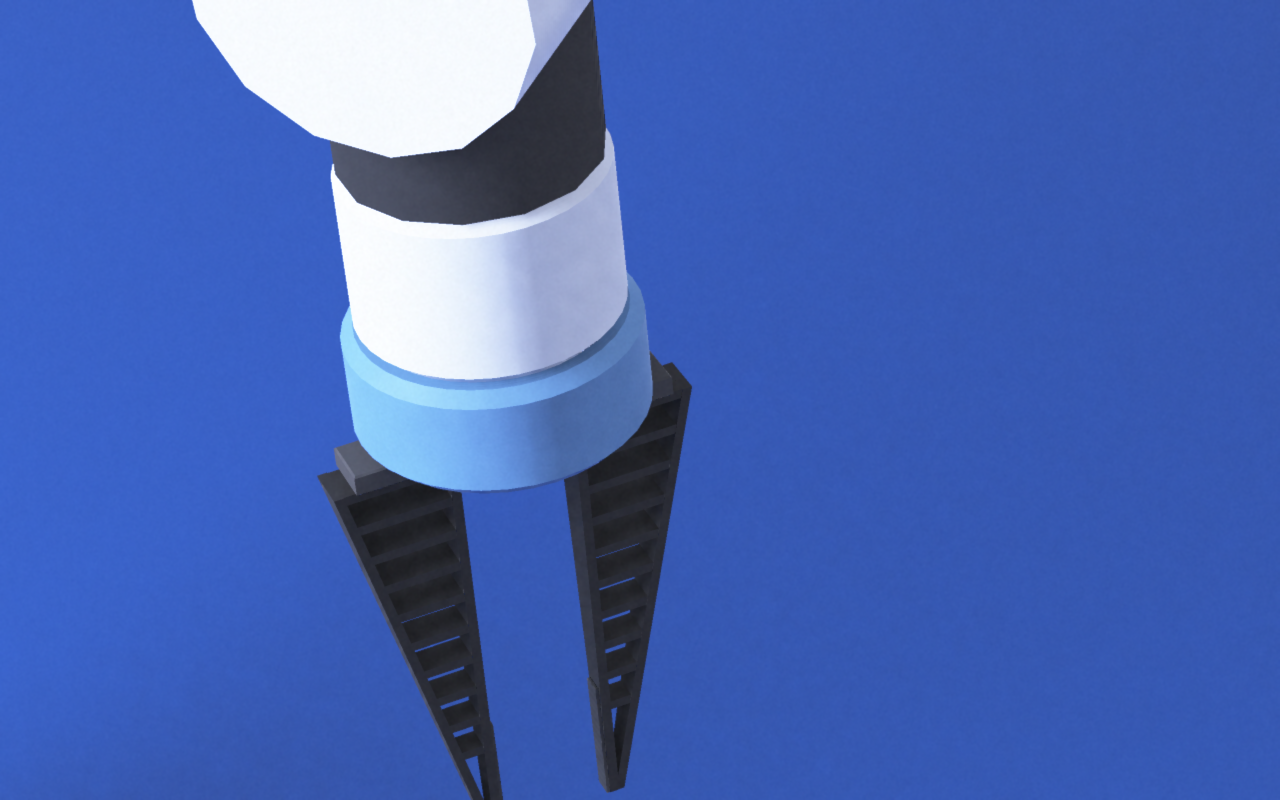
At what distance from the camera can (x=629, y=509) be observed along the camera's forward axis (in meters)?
1.00

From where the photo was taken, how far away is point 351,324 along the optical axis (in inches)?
37.86

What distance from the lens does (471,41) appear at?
858 millimetres

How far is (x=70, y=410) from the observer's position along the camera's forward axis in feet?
5.24

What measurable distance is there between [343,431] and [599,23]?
0.31 m

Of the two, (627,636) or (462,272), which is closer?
(462,272)

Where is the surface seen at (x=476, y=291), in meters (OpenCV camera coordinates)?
(-0.038, -0.025, 0.918)

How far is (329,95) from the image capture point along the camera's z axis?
2.894 ft

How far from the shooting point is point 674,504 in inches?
62.21

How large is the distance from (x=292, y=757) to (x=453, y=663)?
462mm

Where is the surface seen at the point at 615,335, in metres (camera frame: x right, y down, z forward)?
(-0.006, -0.016, 0.948)

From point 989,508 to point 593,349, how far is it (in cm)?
66.8

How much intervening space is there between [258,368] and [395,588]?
648 mm

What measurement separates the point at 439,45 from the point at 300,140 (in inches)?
35.02

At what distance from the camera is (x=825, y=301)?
168.5 cm

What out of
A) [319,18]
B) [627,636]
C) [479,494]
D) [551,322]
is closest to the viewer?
[319,18]

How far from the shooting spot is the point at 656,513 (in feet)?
3.33

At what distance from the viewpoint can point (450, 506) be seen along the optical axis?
98.0 cm

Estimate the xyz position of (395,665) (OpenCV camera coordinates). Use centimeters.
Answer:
(-9.4, 10.2, 150.0)

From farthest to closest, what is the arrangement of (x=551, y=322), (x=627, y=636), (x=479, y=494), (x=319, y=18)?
(x=479, y=494) > (x=627, y=636) > (x=551, y=322) > (x=319, y=18)

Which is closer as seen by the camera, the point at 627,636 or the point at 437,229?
the point at 437,229

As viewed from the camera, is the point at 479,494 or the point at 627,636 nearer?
the point at 627,636

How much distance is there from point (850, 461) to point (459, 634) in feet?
2.03
